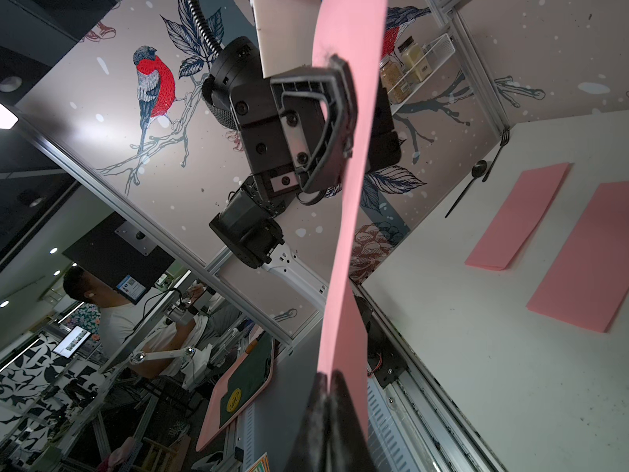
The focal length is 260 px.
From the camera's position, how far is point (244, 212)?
0.420m

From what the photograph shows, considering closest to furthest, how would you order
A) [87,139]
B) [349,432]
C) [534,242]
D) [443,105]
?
1. [349,432]
2. [534,242]
3. [87,139]
4. [443,105]

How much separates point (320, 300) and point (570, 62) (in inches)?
32.21

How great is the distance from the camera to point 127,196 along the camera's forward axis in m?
0.745

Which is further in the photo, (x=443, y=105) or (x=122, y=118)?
(x=443, y=105)

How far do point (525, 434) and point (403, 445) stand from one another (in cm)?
18.9

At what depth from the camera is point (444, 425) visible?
0.435 m

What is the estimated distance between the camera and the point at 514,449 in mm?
354

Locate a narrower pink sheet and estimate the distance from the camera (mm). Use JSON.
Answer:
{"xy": [518, 221], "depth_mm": 584}

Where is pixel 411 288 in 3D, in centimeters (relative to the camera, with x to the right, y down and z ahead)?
(25.7, 12.9, 69.2)

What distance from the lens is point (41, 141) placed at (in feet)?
2.141

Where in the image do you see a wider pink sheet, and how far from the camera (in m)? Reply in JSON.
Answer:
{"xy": [608, 253], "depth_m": 0.420}

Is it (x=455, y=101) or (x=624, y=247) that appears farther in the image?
(x=455, y=101)

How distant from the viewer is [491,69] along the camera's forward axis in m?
0.809

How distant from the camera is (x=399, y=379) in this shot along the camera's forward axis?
54.9 cm

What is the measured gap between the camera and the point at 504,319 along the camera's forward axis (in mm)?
472

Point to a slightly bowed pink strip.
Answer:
(350, 204)

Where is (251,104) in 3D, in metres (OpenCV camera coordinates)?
(-0.037, -0.073, 0.159)

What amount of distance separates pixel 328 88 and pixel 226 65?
152mm

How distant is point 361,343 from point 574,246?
0.569 meters
